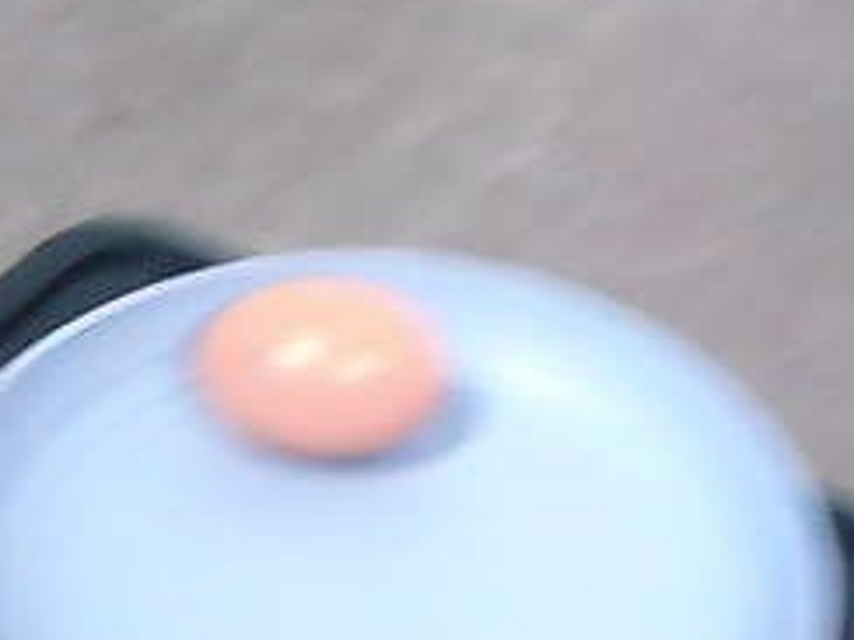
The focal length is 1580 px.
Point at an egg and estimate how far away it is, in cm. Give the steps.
Location: (320, 365)
Edges: (197, 367), (446, 367)
Apparent size = 446 - 197 = 249 px
Physical size ≈ 5.9 cm
Distance from the camera = focal length × physical size / apparent size = 1580 × 5.9 / 249 = 37.4 cm
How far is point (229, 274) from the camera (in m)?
0.40
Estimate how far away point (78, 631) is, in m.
0.34
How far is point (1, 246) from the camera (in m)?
0.44
